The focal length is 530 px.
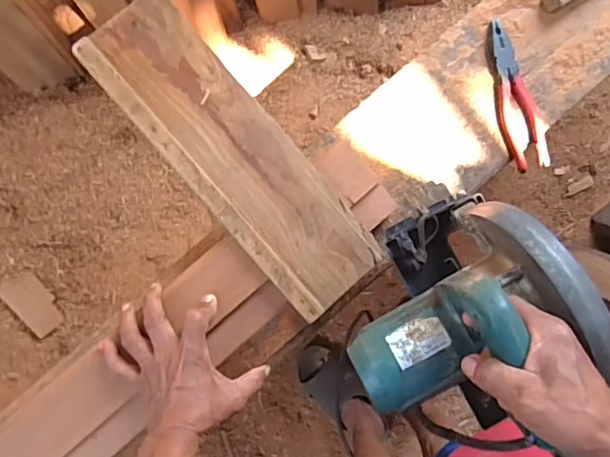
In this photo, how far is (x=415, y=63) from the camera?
0.650 metres

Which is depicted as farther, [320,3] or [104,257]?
[320,3]

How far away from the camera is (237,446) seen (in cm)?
125.8

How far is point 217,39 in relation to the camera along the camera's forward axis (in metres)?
0.890

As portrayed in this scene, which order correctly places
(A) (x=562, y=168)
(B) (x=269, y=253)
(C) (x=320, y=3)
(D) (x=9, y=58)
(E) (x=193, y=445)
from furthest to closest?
(A) (x=562, y=168)
(C) (x=320, y=3)
(D) (x=9, y=58)
(B) (x=269, y=253)
(E) (x=193, y=445)

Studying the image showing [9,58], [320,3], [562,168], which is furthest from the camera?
[562,168]

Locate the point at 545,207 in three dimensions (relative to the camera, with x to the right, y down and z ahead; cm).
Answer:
(58.0, -5.0, 121.5)

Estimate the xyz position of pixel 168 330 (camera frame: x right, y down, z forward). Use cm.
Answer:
(-14.1, 10.7, 57.7)

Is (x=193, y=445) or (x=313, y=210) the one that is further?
(x=313, y=210)

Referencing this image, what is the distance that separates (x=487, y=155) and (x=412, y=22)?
1.574ft

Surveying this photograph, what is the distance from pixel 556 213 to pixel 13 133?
111.0 centimetres

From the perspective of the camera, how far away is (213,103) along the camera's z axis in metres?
0.596

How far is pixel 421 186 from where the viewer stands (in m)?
0.653

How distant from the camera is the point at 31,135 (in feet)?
2.860

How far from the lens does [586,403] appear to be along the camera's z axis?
1.152 ft

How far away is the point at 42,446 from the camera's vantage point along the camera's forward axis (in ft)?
1.975

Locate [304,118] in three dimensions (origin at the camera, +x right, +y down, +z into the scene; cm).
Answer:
(0.1, -19.4, 92.7)

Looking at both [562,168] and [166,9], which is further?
[562,168]

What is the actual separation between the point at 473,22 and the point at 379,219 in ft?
0.929

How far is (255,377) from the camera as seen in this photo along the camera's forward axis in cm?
58.7

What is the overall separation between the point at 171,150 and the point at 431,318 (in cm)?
33.0

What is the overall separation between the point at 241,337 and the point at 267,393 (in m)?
0.690

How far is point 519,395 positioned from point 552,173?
985mm
